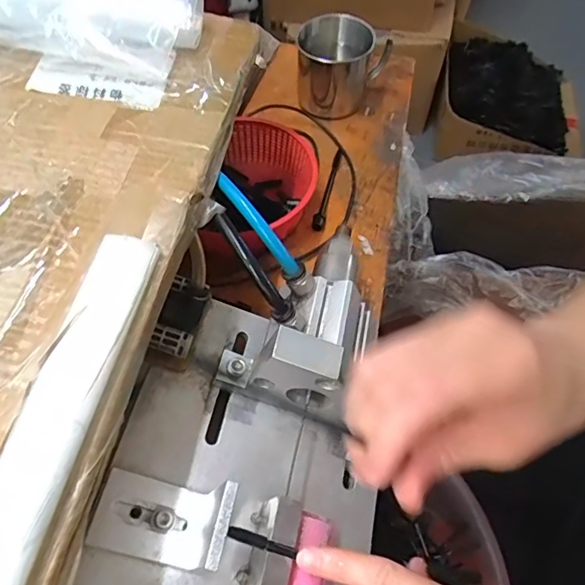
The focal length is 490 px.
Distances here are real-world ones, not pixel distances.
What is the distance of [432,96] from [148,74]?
1234 mm

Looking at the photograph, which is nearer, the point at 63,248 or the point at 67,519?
the point at 67,519

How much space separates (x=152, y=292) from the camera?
0.231 m

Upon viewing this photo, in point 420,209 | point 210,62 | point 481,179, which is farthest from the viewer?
point 481,179

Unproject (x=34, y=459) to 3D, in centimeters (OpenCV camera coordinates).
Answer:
(-9.6, 6.2, 18.0)

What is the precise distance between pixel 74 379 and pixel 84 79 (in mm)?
204

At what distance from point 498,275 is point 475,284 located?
0.135 ft

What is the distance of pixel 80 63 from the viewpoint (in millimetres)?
305

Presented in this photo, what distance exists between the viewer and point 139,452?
0.892 feet

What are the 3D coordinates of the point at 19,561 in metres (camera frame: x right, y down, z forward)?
(-0.094, 0.093, 0.166)

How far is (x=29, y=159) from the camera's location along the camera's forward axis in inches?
10.67

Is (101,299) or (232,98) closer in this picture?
(101,299)

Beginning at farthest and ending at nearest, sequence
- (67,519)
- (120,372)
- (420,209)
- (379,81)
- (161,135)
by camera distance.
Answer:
(420,209) > (379,81) > (161,135) > (120,372) > (67,519)

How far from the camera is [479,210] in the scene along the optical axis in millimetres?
879

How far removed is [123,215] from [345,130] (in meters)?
0.299

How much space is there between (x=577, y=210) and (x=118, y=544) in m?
0.879

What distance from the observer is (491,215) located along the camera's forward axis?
884 millimetres

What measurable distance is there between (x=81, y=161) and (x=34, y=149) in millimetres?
30

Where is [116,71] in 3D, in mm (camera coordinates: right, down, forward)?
(-110, -137, 305)

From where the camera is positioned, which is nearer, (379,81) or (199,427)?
(199,427)

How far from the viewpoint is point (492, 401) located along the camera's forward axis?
179 millimetres

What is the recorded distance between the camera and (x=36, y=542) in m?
0.170

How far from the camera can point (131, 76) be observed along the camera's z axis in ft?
1.001
